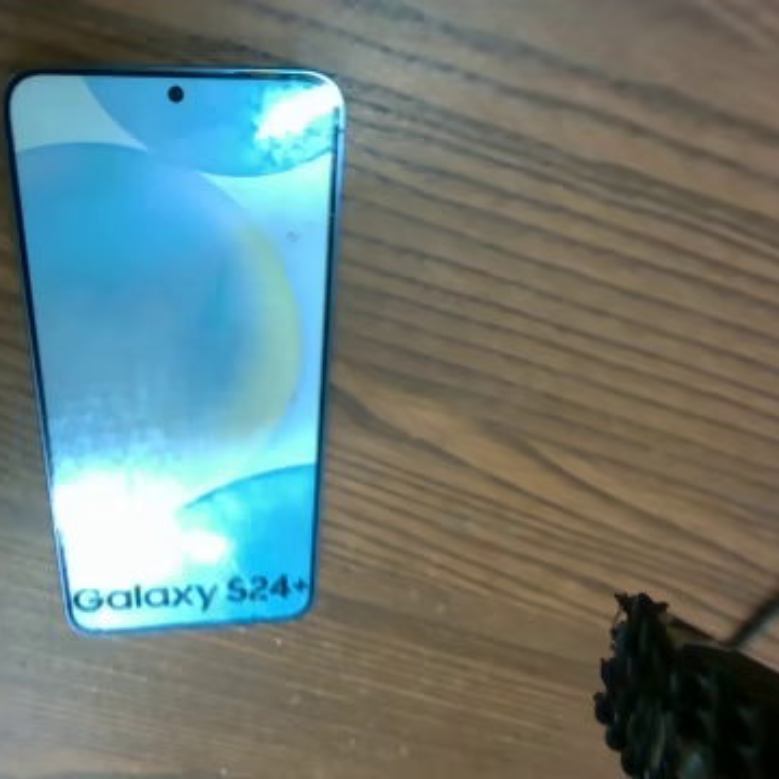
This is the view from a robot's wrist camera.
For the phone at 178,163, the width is 7.4 cm.
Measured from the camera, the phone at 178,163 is 15.9 cm away.
